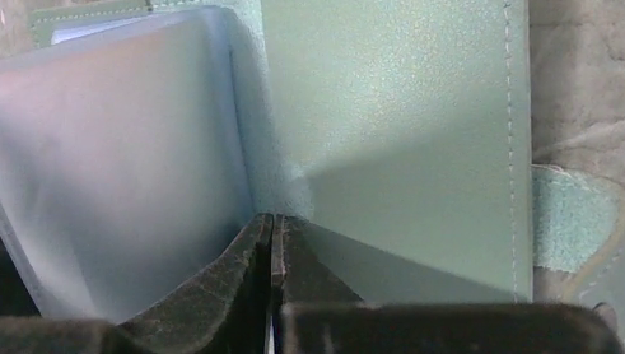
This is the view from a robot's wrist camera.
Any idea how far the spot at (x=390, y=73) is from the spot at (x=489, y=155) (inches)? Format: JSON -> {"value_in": 1.0}
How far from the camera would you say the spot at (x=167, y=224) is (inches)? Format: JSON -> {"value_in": 5.5}
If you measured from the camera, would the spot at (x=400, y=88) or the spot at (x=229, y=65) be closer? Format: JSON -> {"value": "spot at (x=400, y=88)"}
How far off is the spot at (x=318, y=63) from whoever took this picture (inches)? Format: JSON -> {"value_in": 4.9}
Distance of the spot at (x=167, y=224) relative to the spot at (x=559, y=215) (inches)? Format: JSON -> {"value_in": 3.6}
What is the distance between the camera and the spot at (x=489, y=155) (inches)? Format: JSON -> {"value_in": 4.4}
